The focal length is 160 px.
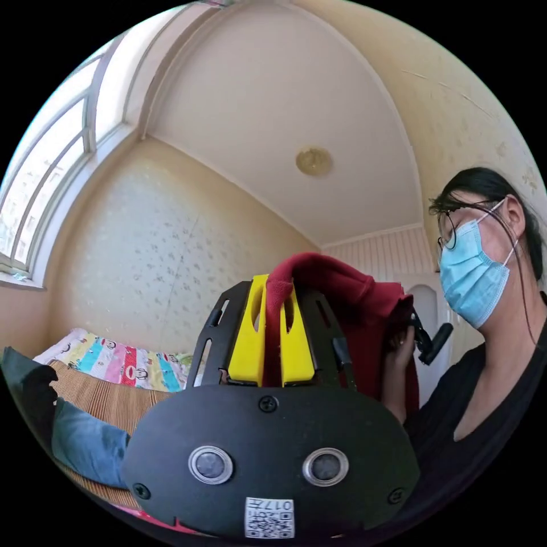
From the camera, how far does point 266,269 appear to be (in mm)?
2542
